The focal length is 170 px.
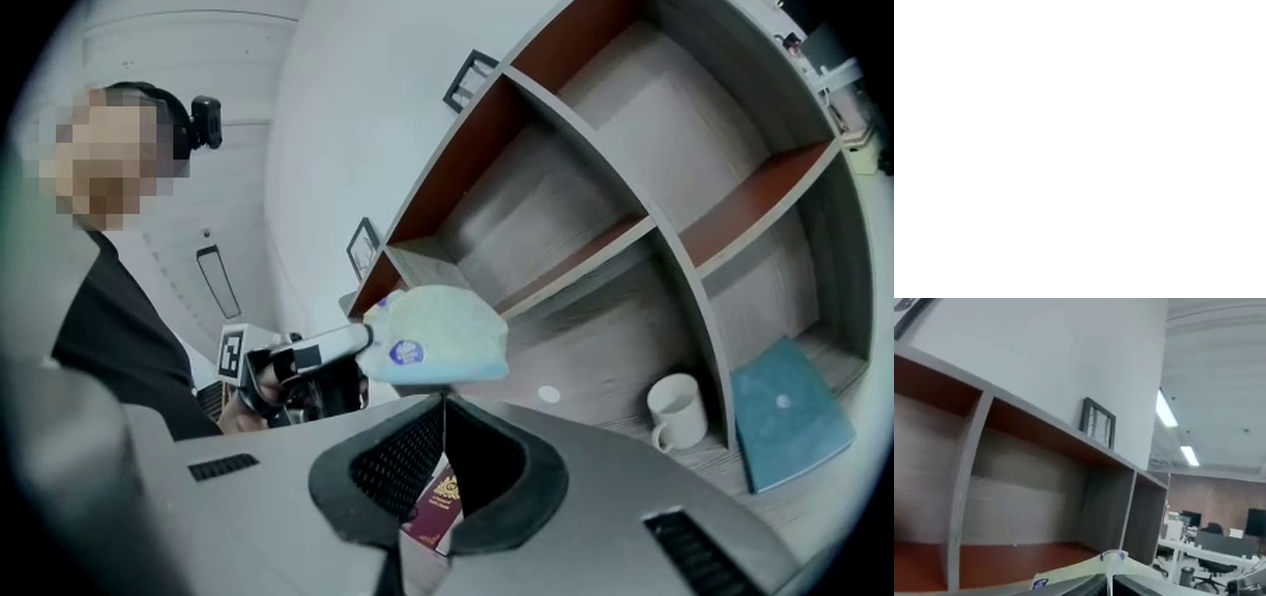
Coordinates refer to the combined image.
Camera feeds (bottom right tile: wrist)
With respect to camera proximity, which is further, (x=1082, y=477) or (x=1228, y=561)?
(x=1228, y=561)

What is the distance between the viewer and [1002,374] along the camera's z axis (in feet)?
1.024

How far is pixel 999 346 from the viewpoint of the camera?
1.011 feet

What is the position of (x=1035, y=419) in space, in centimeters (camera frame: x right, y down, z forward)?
(-5.4, -3.5, 21.5)

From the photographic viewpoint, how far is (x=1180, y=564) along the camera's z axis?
2.154m

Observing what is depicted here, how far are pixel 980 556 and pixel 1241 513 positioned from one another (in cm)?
556.5

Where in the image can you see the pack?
(1067, 574)

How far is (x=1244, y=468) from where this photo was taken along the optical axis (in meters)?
3.473

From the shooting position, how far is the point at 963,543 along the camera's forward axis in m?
0.236

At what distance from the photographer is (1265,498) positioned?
296.0 centimetres

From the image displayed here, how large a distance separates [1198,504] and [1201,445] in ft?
6.038

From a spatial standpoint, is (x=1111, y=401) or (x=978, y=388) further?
(x=1111, y=401)

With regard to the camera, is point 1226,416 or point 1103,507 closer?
point 1103,507

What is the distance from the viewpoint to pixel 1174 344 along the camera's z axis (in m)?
1.644

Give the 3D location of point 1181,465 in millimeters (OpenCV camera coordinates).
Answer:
(3003, 454, 4592)

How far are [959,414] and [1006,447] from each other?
97 mm

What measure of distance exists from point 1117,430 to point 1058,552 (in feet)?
1.320

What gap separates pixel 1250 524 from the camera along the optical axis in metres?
2.832
